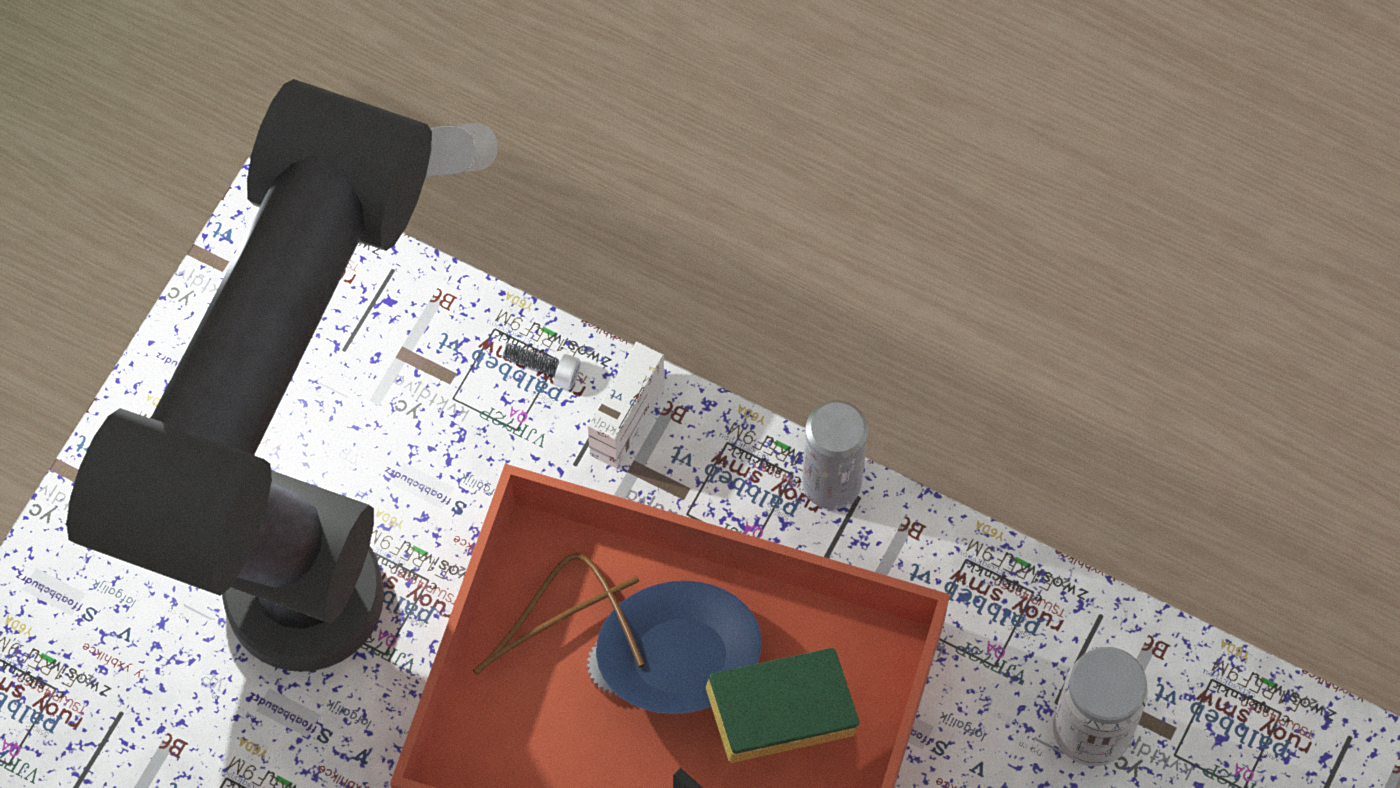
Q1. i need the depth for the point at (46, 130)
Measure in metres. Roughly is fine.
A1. It's 4.1 metres away.

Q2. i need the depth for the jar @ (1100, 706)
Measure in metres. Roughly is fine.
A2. It's 2.9 metres away.

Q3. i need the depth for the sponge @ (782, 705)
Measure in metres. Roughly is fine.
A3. It's 2.9 metres away.

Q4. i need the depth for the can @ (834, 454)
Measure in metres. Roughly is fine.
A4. It's 3.0 metres away.

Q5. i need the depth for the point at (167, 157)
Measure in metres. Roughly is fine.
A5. It's 4.1 metres away.

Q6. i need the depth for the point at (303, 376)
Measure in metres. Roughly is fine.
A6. It's 3.1 metres away.

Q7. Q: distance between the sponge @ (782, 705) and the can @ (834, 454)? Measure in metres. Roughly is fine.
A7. About 0.2 metres apart.

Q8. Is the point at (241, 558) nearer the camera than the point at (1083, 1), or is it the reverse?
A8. The point at (241, 558) is nearer the lens.

